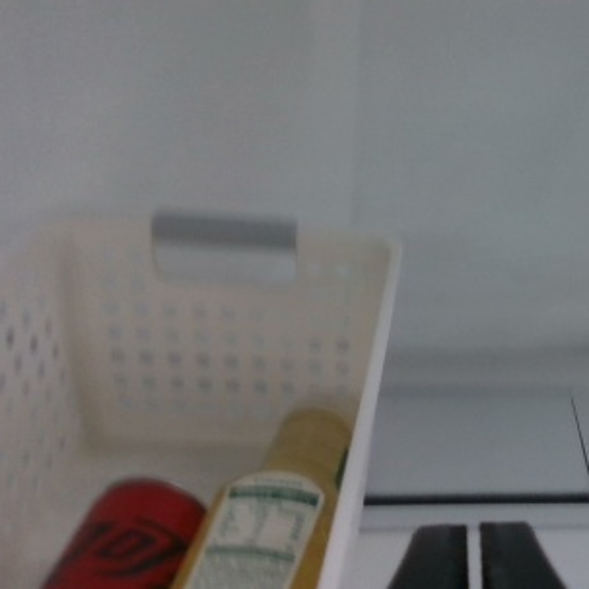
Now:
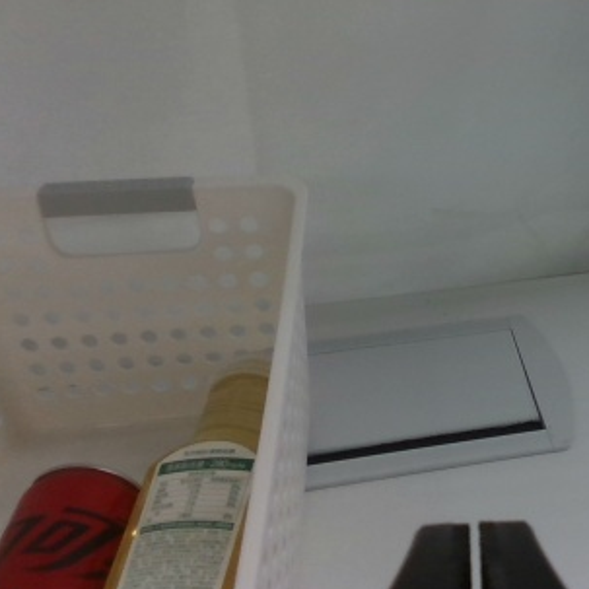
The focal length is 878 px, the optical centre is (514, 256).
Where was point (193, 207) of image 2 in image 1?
[293, 247]
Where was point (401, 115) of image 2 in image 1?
[493, 180]
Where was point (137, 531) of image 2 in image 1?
[202, 551]
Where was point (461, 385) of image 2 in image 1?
[518, 449]
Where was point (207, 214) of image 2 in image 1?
[305, 256]
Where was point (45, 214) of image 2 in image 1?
[155, 236]
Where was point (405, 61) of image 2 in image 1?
[505, 129]
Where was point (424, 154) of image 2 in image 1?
[510, 219]
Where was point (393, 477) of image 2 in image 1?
hidden
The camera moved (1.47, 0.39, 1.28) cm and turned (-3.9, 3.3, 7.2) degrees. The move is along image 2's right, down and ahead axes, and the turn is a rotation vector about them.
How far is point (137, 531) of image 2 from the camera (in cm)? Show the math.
In image 1: (202, 551)
Lens distortion: small
Without the rotation = (202, 551) rotated by (3.9, -3.3, -7.2) degrees = (188, 531)
Parallax in x = 188 - 137 = 51 px
Pixels from centre = 188 - 514 = -326 px
Depth = (focal length · move right - pixels from centre · move ahead) / parallax = (878 · 1.47 - (-326) · 1.28) / 51 = (1290.66 - (-417.28)) / 51 = 1707.94 / 51 = 33.5 cm
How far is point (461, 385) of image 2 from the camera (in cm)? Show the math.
In image 1: (518, 449)
Lens distortion: small
Without the rotation = (518, 449) rotated by (3.9, -3.3, -7.2) degrees = (488, 389)
Parallax in x = 488 - 461 = 27 px
Pixels from centre = 488 - 514 = -26 px
Depth = (focal length · move right - pixels from centre · move ahead) / parallax = (878 · 1.47 - (-26) · 1.28) / 27 = (1290.66 - (-33.28)) / 27 = 1323.94 / 27 = 49.0 cm
